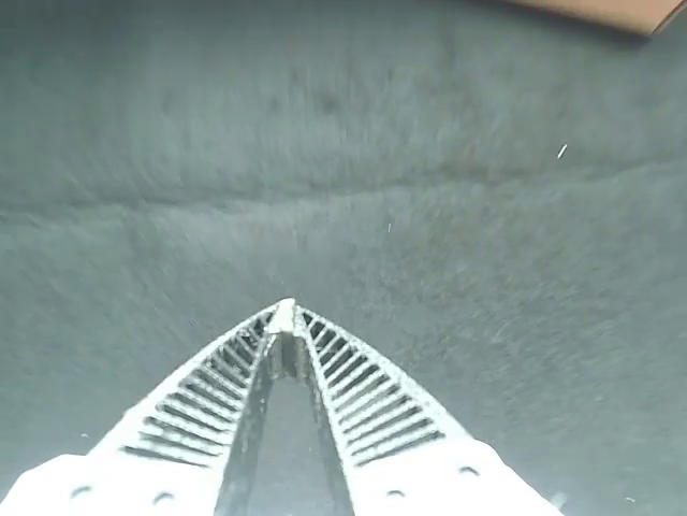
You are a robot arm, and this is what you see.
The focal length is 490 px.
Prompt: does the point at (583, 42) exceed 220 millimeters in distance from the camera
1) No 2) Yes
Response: 2)

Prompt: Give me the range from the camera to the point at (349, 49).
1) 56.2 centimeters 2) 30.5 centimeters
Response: 2)

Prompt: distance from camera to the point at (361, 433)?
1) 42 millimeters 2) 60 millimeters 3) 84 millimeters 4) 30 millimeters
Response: 3)

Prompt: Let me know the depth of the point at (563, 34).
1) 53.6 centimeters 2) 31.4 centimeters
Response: 2)

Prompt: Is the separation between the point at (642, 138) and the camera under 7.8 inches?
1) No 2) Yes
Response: 1)

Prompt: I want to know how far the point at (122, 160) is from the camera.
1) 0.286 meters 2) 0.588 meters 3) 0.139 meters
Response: 1)

